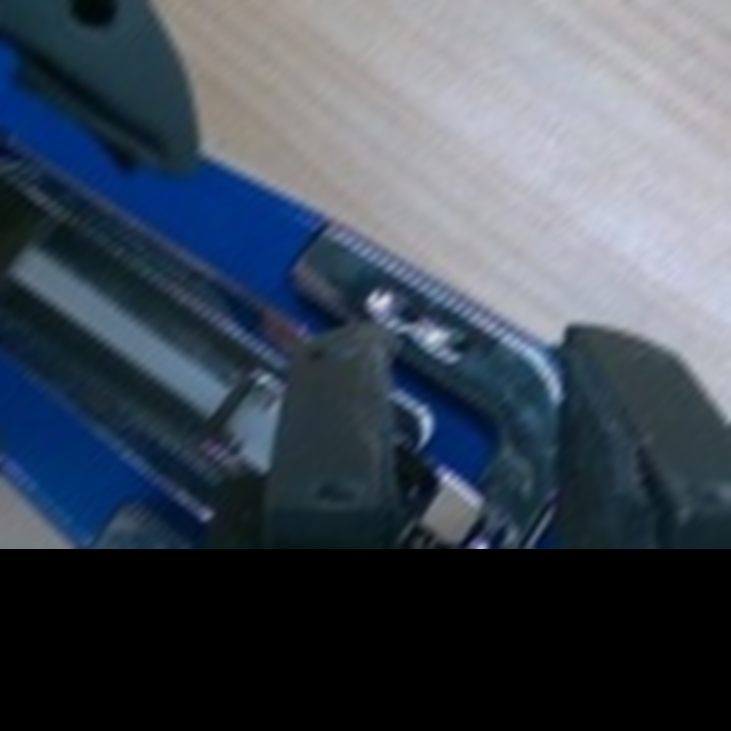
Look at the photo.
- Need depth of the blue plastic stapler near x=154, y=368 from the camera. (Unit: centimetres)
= 12.9
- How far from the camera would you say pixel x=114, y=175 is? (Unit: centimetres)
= 15.9
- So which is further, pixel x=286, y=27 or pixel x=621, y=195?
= pixel x=286, y=27
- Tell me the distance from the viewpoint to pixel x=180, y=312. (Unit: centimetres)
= 13.2
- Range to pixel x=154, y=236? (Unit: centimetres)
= 14.3
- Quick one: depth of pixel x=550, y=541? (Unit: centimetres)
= 12.0
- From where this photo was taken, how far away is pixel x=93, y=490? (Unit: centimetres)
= 13.1
